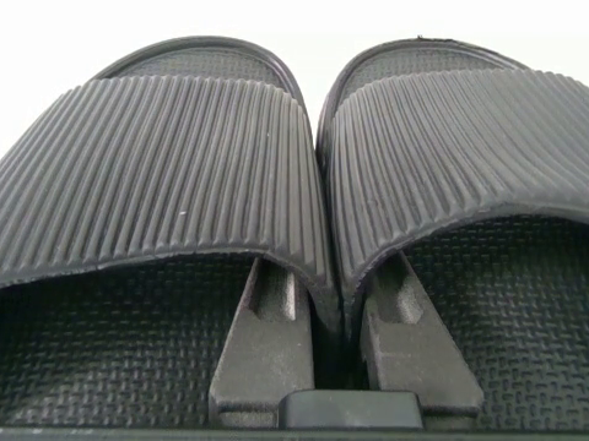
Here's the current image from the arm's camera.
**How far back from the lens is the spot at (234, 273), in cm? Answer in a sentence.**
In camera coordinates, the spot at (234, 273) has a depth of 10.0 cm.

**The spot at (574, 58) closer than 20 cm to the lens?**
No.

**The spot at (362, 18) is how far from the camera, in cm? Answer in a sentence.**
From the viewpoint of this photo, the spot at (362, 18) is 40.0 cm away.

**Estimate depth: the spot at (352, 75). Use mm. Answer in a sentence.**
The distance from the camera to the spot at (352, 75) is 137 mm.

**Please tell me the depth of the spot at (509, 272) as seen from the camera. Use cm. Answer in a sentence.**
The spot at (509, 272) lies at roughly 10.3 cm from the camera.

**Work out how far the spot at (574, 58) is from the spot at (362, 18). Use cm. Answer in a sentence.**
The direct distance between the spot at (574, 58) and the spot at (362, 18) works out to 20.4 cm.

